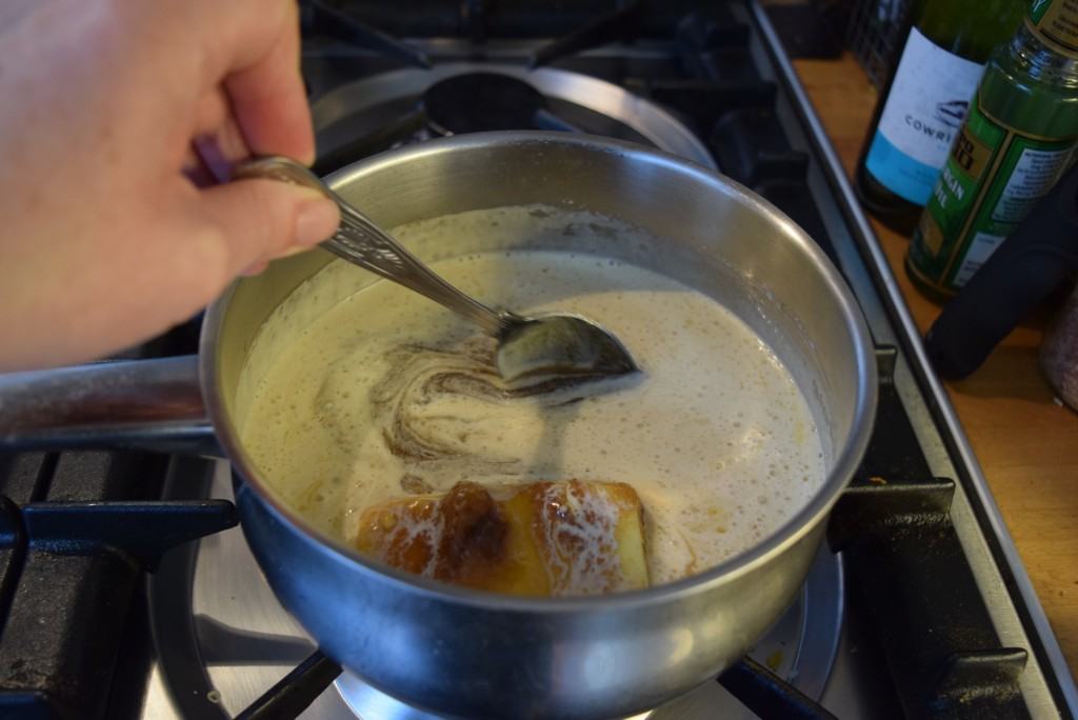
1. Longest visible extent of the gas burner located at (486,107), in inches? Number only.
5.0
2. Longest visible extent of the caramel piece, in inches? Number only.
2.6
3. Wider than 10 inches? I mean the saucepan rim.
no
